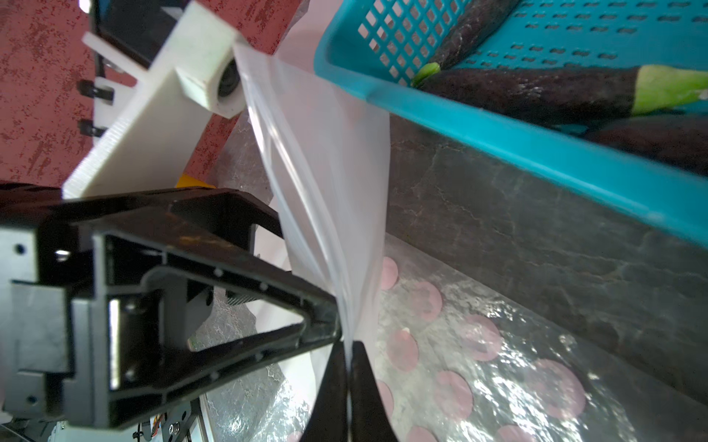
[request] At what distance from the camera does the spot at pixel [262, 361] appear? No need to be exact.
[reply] 9 centimeters
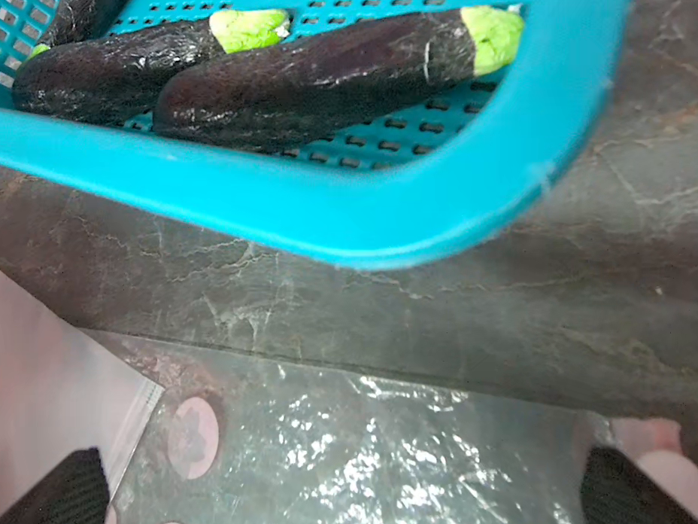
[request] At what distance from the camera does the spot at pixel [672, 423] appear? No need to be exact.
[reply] 14 centimeters
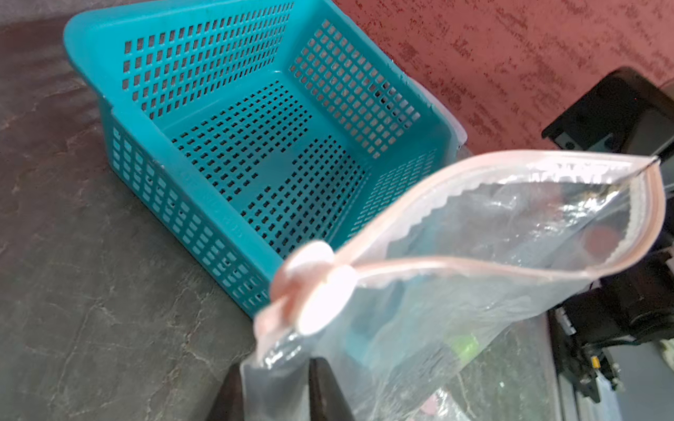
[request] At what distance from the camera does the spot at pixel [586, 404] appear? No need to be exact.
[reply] 53 centimeters
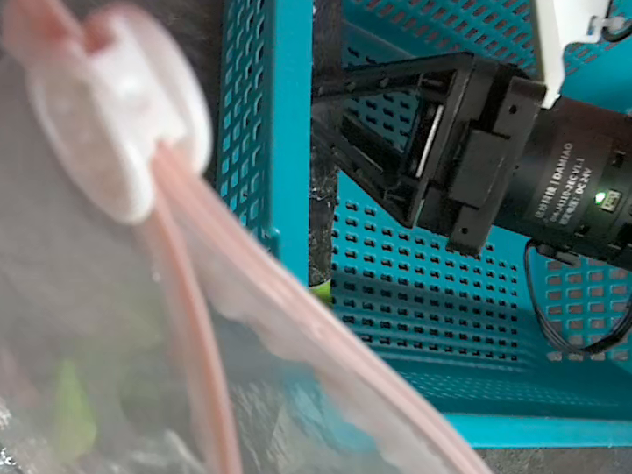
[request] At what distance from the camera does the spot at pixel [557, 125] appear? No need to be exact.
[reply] 27 centimeters
